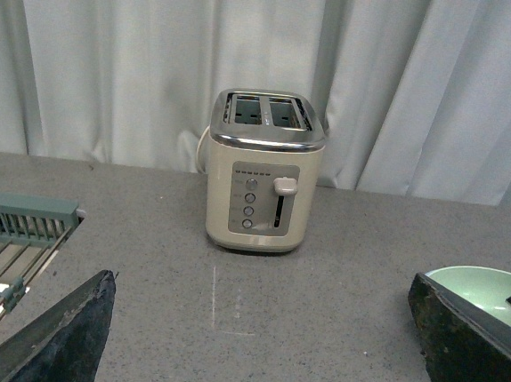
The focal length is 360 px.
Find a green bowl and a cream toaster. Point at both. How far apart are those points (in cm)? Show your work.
Green bowl: at (484, 286), depth ≈ 44.1 cm
Cream toaster: at (266, 135), depth ≈ 44.0 cm
Offset in the image plane ≈ 33.3 cm
Depth offset = 44.1 - 44.0 = 0.1 cm
Total distance = sqrt(offset in the image plane^2 + depth offset^2) = sqrt(33.3^2 + 0.1^2) = 33.3 cm
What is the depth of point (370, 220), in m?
0.632
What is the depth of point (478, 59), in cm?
57.2
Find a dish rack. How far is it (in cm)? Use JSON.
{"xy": [21, 230], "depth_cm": 63.3}
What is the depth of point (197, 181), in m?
0.714
